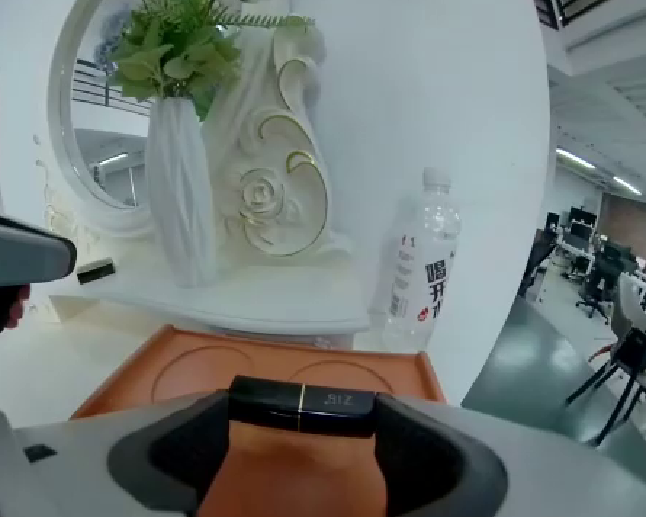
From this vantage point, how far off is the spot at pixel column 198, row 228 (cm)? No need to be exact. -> 22
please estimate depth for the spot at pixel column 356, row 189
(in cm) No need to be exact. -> 31
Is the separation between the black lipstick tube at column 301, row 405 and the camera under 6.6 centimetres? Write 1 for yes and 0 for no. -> 0
